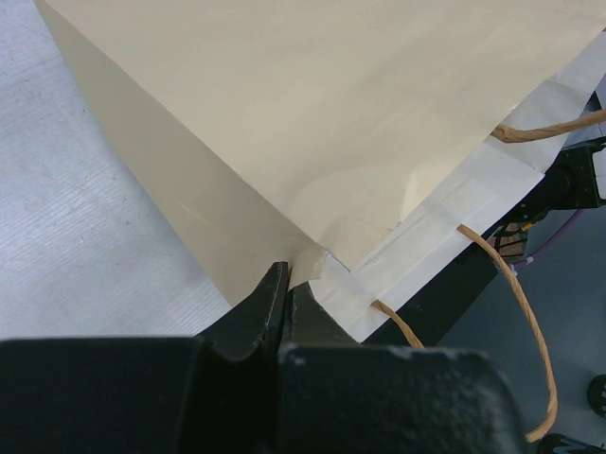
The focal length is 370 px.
The spot at column 169, row 43 from the spot at column 389, row 284, distance in inches? Use a full sentence. -> Measured point to point, the spot at column 169, row 43 and the spot at column 389, row 284 are 8.2 inches apart.
The spot at column 366, row 288 from the spot at column 240, row 96, distance in inches? Use a full sentence. -> Measured point to point, the spot at column 366, row 288 and the spot at column 240, row 96 are 6.5 inches apart.
The spot at column 101, row 246 from the spot at column 54, row 72, distance in inches? Use a full sentence. -> Measured point to point, the spot at column 101, row 246 and the spot at column 54, row 72 are 5.8 inches apart.
Which is the more distant of the spot at column 240, row 96 and the spot at column 389, row 284? Use a full sentence. -> Between the spot at column 240, row 96 and the spot at column 389, row 284, the greater distance from the camera belongs to the spot at column 389, row 284.
Depth reading at the spot at column 54, row 72 in inches? Use a full sentence. -> Measured from the camera, the spot at column 54, row 72 is 11.8 inches away.
distance from camera to the spot at column 101, row 246 in inches? Use a full sentence. -> The camera is separated from the spot at column 101, row 246 by 12.3 inches.
Estimate how far from the lens the spot at column 366, row 288 is. Use inches. Use a full sentence. -> In this image, the depth of the spot at column 366, row 288 is roughly 10.7 inches.
